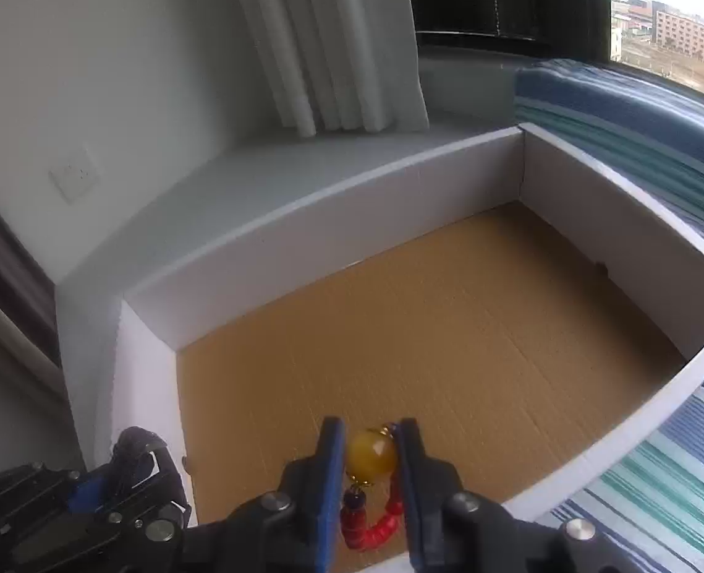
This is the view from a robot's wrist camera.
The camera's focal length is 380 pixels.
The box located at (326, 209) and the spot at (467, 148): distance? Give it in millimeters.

around 156mm

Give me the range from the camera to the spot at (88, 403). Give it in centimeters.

around 38.8cm

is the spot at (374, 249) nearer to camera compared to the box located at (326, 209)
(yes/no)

no

